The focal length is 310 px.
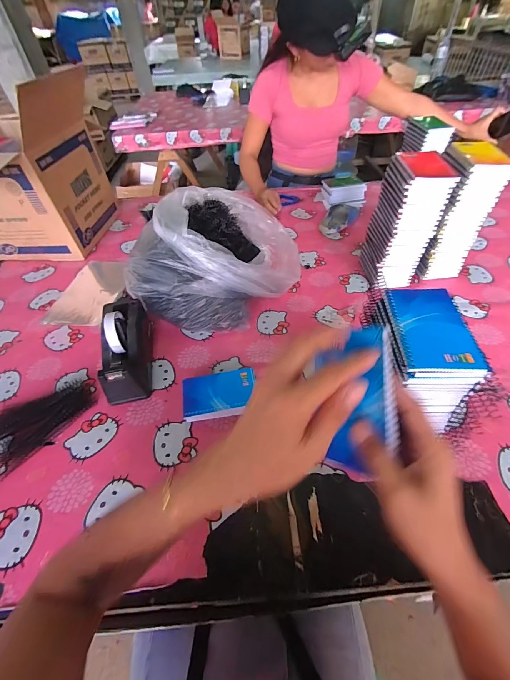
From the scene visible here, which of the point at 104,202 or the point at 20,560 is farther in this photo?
the point at 104,202

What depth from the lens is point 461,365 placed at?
1.052ft

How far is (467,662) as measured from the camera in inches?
10.37

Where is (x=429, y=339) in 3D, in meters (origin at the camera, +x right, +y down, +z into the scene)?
(0.202, -0.001, 0.347)

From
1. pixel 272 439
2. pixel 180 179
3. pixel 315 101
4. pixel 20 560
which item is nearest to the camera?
pixel 272 439

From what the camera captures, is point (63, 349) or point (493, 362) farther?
point (63, 349)

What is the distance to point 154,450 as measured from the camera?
54.1 cm

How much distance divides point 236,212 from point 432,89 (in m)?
2.27

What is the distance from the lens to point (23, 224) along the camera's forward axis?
89.4cm

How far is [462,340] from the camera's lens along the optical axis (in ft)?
1.13

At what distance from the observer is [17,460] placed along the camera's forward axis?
21.69 inches

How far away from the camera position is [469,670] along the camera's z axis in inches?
10.41

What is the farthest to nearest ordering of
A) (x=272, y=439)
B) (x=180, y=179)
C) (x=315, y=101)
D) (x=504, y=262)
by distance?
(x=180, y=179) → (x=315, y=101) → (x=504, y=262) → (x=272, y=439)

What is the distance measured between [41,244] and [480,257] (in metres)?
1.30

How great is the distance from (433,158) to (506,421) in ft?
1.70

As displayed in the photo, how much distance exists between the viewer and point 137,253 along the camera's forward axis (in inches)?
27.52

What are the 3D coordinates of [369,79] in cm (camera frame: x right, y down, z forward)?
(40.6, -92.1, 104.7)

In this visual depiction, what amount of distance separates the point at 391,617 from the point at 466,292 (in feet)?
3.72

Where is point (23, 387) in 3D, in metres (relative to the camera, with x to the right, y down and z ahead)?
(-0.477, 0.098, 0.655)

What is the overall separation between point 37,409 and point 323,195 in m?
1.10

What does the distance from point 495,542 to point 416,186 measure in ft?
1.93

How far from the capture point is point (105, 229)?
1063mm

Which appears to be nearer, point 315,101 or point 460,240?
point 460,240
